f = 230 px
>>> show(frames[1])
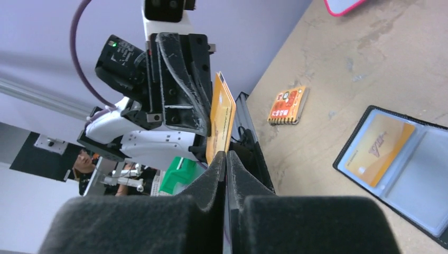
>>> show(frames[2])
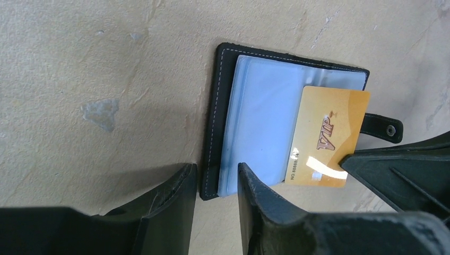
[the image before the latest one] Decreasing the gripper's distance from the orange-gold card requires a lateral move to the right.
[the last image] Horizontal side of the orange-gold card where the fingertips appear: left
